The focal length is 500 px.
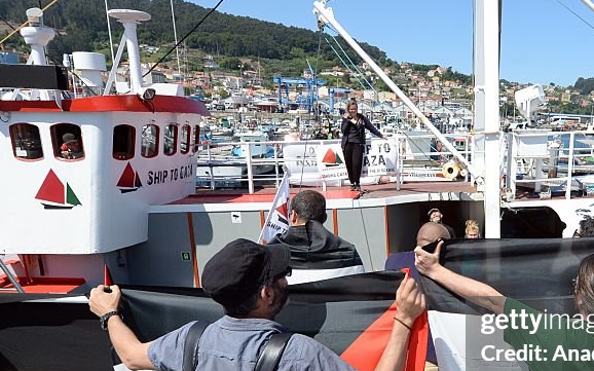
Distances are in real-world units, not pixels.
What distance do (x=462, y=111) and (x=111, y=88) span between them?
4633cm

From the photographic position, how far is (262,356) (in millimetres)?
1810

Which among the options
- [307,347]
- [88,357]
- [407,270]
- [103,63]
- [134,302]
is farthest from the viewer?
[103,63]

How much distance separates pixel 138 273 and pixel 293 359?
24.2 feet

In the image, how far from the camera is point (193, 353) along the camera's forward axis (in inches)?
77.1

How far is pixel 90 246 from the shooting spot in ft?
24.1

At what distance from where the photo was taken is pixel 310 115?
57518 mm

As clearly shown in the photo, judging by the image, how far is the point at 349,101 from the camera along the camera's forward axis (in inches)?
334

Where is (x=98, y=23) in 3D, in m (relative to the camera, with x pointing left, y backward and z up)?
(29.19, -81.90, 24.00)

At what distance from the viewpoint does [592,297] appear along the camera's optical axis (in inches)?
72.1

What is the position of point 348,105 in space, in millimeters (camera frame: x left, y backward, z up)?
(-890, -8358, 1311)

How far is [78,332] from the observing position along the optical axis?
12.4ft

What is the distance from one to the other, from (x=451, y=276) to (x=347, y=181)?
27.4 ft

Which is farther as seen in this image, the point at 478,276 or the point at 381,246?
the point at 381,246

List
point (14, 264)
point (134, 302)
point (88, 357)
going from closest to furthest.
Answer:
1. point (134, 302)
2. point (88, 357)
3. point (14, 264)

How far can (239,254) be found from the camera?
1903 millimetres

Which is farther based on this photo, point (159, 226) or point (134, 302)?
point (159, 226)

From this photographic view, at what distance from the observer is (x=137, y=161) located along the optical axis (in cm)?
803

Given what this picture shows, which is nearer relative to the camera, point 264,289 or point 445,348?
point 264,289

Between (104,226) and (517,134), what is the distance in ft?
22.6

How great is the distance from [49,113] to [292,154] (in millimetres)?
6706

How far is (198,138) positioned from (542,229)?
6774 millimetres

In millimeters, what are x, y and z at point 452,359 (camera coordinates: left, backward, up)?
(-894, -2707, -998)
